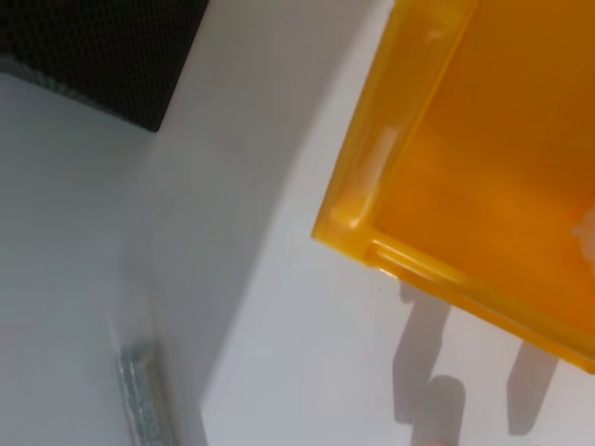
Prompt: I need to know which of the point at (460, 303) and the point at (115, 226) is farther from the camera.
Response: The point at (115, 226)

Prompt: Tell me the distance between the point at (144, 283) and the glue stick seen at (144, 400).
Response: 1.6 inches

Prompt: Camera-to-glue stick seen at (144, 400) range?
Response: 7.6 inches

Prompt: Depth of the point at (460, 140) from the viewer?
Response: 7.7 inches

Prompt: At what distance from the camera does the point at (429, 345) appear?
Response: 7.8 inches

Prompt: More than 20 inches between the camera and the point at (144, 283)?
Response: Nope

